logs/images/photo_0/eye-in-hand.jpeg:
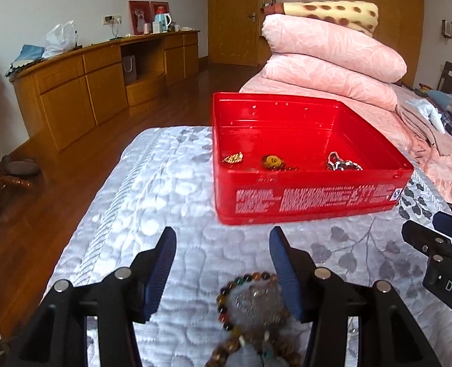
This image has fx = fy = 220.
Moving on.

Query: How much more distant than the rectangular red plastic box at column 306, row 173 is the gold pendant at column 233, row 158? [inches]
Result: 4.7 inches.
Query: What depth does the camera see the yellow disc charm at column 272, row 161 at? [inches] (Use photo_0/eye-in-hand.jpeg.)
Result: 11.5 inches.
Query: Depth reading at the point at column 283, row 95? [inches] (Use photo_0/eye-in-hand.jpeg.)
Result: 13.9 inches.
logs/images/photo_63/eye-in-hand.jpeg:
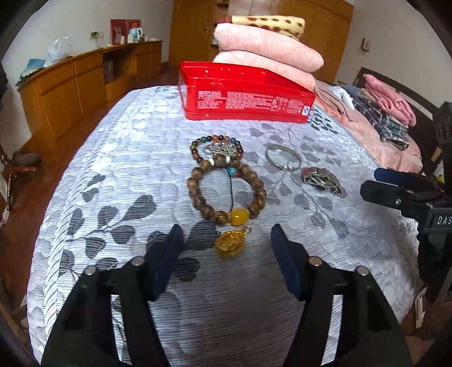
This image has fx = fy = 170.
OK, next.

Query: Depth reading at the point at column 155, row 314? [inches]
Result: 3.1 inches.
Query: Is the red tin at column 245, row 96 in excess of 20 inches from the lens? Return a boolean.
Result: False
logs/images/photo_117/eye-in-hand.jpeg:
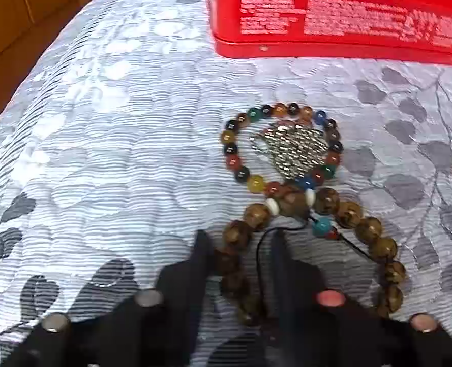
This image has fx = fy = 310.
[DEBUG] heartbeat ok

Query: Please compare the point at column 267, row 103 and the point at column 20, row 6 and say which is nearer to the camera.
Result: The point at column 267, row 103.
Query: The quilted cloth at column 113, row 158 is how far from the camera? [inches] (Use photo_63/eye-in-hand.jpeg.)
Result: 6.6 inches.
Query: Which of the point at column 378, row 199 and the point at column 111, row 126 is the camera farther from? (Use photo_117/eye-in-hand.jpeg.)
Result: The point at column 111, row 126.
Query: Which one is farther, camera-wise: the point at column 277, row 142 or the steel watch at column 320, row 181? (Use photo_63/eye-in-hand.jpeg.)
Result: The point at column 277, row 142.
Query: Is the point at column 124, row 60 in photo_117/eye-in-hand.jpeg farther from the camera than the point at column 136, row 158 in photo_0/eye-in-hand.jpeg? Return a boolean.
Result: False
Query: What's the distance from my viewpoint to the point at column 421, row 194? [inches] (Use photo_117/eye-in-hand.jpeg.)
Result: 5.5 inches.
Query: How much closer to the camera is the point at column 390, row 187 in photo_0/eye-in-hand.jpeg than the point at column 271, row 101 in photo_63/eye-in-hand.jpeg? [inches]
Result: 2.2 inches.
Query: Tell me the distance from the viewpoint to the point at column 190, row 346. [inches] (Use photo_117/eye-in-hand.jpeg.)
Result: 2.7 inches.
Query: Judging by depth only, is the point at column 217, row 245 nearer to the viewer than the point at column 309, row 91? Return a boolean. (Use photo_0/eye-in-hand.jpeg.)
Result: True
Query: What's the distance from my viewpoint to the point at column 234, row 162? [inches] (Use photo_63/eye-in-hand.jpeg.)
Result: 6.8 inches.
